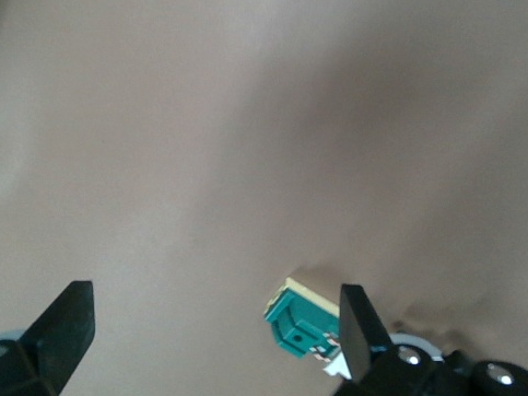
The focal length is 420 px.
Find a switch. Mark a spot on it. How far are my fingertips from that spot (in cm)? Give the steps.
Where the fingertips would meet: pixel (220, 293), depth ≈ 16.4 cm
Switch: pixel (303, 324), depth ≈ 39.0 cm
Ahead = object depth - fingertip depth = 39.0 - 16.4 = 22.6 cm
Right of the fingertips ≈ 6.1 cm
Down from the fingertips ≈ 11.1 cm
Straight-line distance = √(ahead² + right² + down²) = √(22.6² + 6.1² + 11.1²) = 25.9 cm
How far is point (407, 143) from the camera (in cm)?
36.2
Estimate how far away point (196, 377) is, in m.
0.495
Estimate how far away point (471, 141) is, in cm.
35.2
